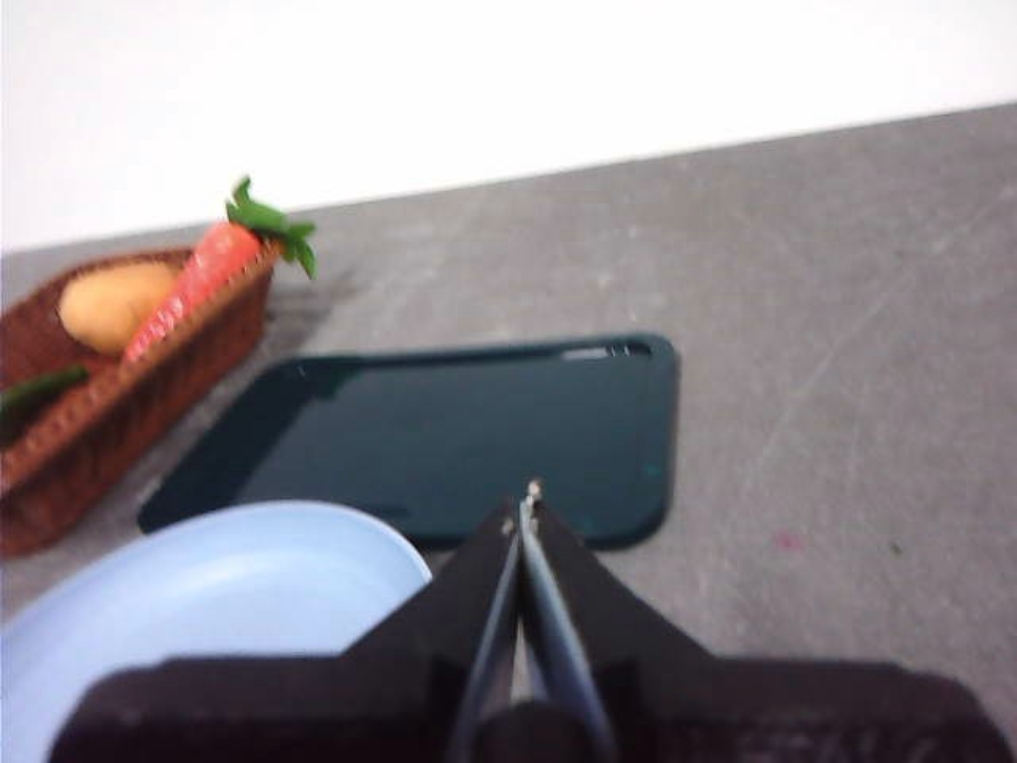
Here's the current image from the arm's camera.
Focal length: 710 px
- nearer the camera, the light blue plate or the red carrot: the light blue plate
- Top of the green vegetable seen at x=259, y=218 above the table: 9.9 cm
